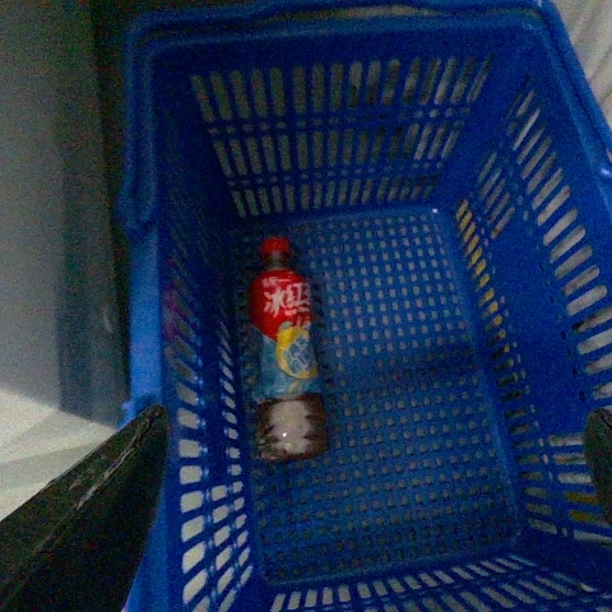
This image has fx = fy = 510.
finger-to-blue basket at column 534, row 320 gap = 388 mm.
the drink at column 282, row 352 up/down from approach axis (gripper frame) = Down: 204 mm.
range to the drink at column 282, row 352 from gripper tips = 384 mm.
